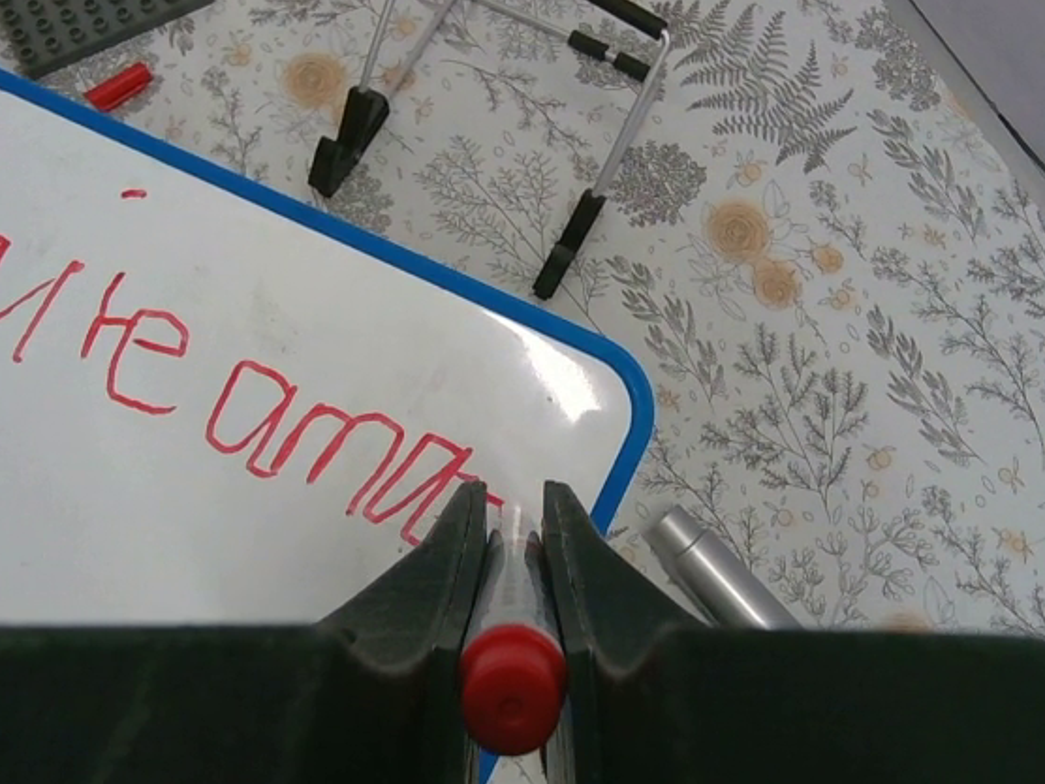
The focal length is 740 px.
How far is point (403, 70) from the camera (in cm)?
47.7
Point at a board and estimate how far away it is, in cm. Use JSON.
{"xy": [209, 399], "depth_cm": 21.3}
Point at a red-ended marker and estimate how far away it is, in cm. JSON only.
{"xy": [134, 79], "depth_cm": 46.5}
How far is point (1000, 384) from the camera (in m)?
0.442
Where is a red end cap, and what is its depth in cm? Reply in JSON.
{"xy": [514, 668], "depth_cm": 6.8}
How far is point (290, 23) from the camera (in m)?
0.484
